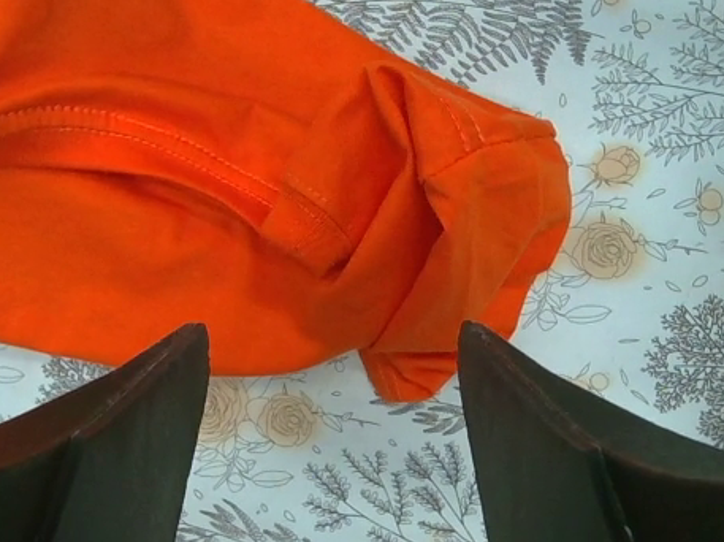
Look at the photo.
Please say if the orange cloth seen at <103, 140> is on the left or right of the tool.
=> Left
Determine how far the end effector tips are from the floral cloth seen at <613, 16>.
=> 22.9 cm
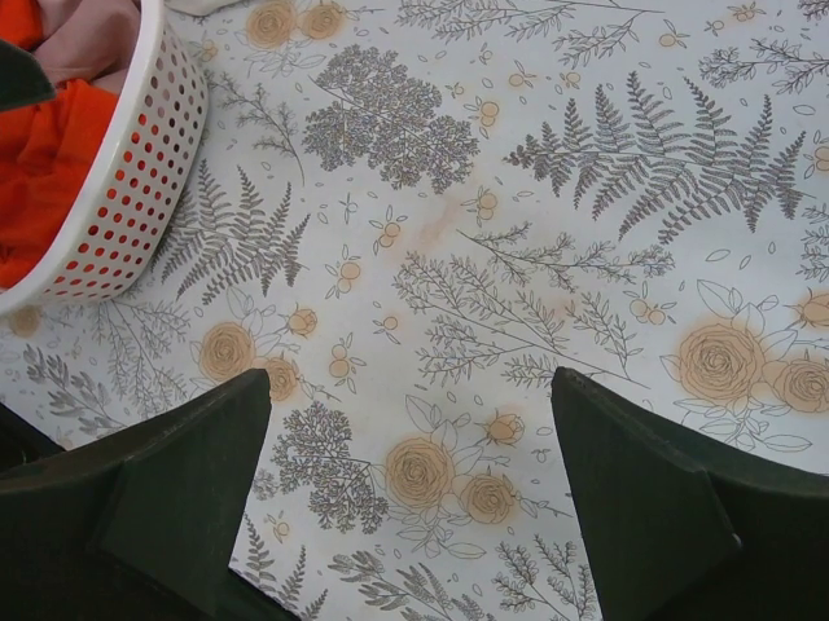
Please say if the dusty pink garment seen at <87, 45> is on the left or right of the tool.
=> Left
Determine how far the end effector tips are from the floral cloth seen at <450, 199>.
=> 18.7 cm
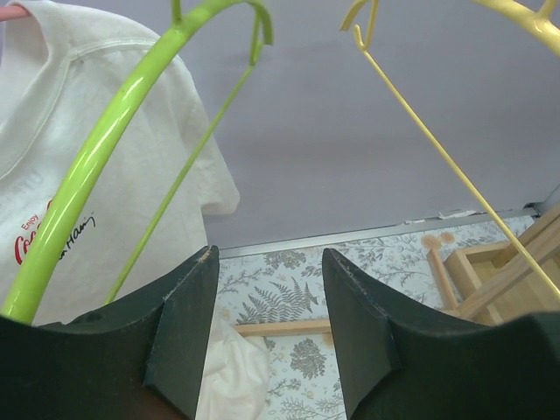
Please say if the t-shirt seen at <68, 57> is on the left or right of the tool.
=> Left
